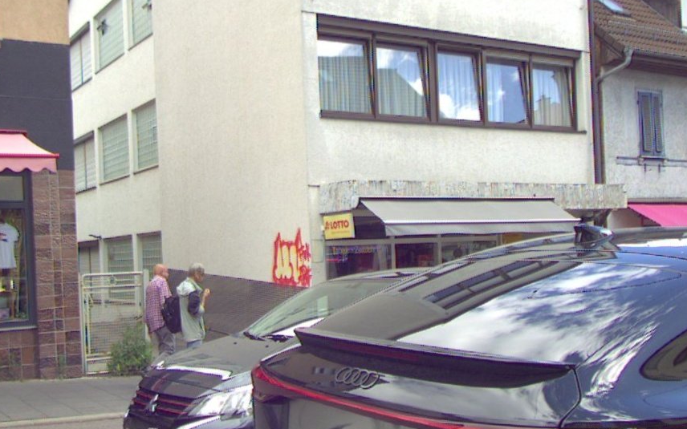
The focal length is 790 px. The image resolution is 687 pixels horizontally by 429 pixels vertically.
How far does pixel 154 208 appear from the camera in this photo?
2091cm

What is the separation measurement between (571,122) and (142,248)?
11.7m

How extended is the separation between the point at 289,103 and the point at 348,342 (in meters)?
12.5

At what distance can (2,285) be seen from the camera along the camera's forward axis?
12414 millimetres

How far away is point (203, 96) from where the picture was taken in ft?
57.7

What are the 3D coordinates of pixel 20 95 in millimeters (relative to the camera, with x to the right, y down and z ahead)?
(-4749, -1683, 11252)

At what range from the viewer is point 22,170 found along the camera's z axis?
444 inches

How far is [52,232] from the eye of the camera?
451 inches

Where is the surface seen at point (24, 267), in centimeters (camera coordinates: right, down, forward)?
(-470, 74, 1118)

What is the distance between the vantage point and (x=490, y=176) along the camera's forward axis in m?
17.1

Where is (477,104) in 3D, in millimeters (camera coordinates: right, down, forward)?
(2791, -2241, 17463)

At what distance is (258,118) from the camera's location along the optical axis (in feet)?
51.4

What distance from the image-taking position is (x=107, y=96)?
23.8 m

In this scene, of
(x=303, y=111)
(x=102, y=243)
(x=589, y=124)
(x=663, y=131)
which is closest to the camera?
(x=303, y=111)

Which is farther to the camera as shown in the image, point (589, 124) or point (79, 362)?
point (589, 124)

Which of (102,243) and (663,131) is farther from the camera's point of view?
(102,243)

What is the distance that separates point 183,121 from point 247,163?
10.8ft

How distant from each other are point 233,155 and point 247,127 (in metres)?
0.84

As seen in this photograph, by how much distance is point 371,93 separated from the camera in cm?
1573

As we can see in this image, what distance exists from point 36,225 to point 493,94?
412 inches

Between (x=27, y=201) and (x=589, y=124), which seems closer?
(x=27, y=201)

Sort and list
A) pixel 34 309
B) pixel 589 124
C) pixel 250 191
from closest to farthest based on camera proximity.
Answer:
pixel 34 309 < pixel 250 191 < pixel 589 124

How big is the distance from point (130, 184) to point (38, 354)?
11601 mm
